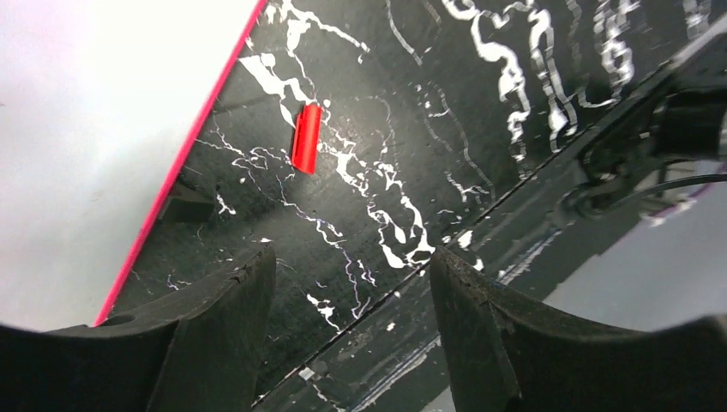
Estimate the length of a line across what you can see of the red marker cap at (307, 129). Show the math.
True span ≈ 4.1 cm
Endpoints: (302, 171), (310, 104)
Apparent span = √((310 - 302)² + (171 - 104)²) = 67 px
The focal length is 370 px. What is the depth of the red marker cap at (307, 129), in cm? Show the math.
Depth = focal length × true span / apparent span = 370 × 4.1 / 67 = 22.6 cm
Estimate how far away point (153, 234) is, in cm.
22.1
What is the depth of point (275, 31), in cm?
21.5
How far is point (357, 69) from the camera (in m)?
0.237
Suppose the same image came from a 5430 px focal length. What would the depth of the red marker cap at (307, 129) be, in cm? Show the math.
Depth = focal length × true span / apparent span = 5430 × 4.1 / 67 = 332.3 cm
